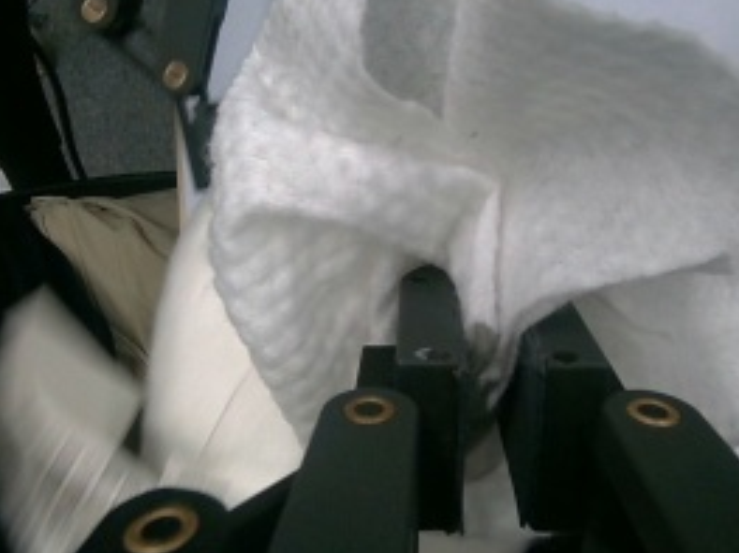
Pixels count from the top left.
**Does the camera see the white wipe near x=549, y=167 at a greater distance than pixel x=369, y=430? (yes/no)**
yes

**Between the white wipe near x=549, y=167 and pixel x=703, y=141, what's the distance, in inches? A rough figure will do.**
1 in

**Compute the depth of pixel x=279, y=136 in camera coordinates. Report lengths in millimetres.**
99 mm

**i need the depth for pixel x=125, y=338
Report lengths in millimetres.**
450 mm

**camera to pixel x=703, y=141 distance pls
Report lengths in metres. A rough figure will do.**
0.09 m

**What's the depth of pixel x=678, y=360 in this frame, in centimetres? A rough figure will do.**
10 cm

